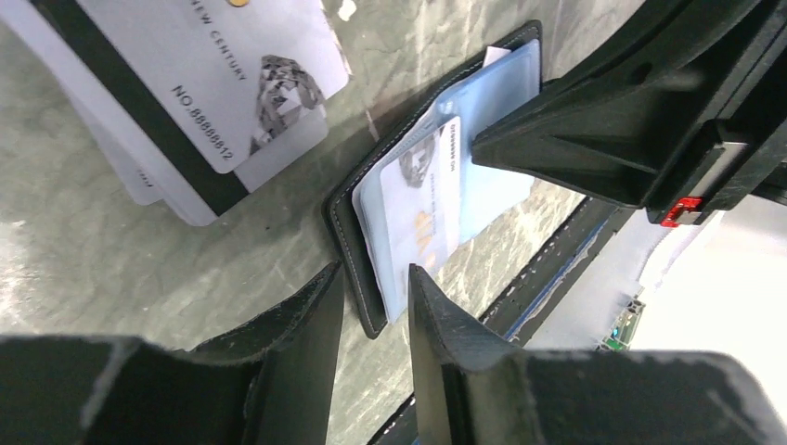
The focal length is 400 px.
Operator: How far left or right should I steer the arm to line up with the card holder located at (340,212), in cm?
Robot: Left by 1.6cm
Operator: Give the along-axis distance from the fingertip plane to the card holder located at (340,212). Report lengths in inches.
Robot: Around 1.1in
